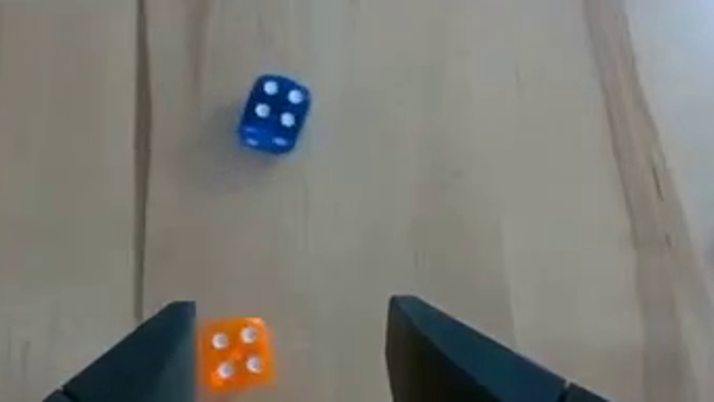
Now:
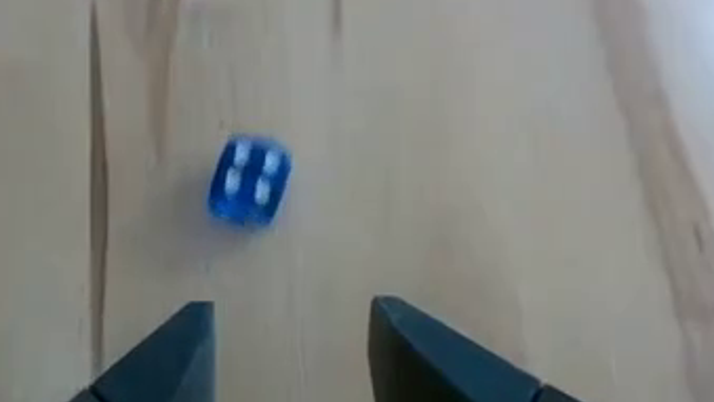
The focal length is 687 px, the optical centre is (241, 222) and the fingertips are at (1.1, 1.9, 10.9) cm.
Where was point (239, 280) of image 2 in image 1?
[265, 199]
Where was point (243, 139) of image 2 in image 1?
[270, 79]
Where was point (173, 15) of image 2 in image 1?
out of view
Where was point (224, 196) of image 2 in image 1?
[254, 126]
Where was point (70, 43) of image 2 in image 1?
out of view
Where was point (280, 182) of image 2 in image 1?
[302, 116]
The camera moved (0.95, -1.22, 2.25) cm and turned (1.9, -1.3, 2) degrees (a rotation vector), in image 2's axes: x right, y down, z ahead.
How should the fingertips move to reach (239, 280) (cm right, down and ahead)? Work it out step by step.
Match in image 1: (265, 199)
Lens distortion: small
Without the rotation = (265, 199) rotated by (-1.9, 1.3, -2) degrees = (280, 221)
Shift in y = 221 - 280 = -59 px
Pixels from centre = 221 - 222 = -1 px
Depth = (focal length * move down - pixels from centre * move ahead) / shift = (687 * (-1.22) - (-1) * 2.25) / (-59) = (-838.14 - (-2.25)) / (-59) = -835.89 / (-59) = 14.2 cm
Right of the camera = (x - centre x) * depth / focal length = (239 - 241) * 14.2 / 687 = 0.0 cm
Down from the camera = (y - centre y) * depth / focal length = (280 - 222) * 14.2 / 687 = 1.2 cm
Offset = (right, down, depth) - fingertips = (0.0, 1.2, 14.2) - (1.1, 1.9, 10.9) = (-1.1, -0.7, 3.3) cm
Between the fingers? no
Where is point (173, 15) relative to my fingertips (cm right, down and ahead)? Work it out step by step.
Match in image 1: out of view, so can't triangulate
Depth ≈ 15.4 cm
Right of the camera = (x - centre x) * depth / focal length = (173 - 241) * 15.4 / 687 = -1.5 cm
Down from the camera = (y - centre y) * depth / focal length = (15 - 222) * 15.4 / 687 = -4.6 cm
Offset = (right, down, depth) - fingertips = (-1.5, -4.6, 15.4) - (1.1, 1.9, 10.9) = (-2.6, -6.5, 4.5) cm
Between the fingers? no
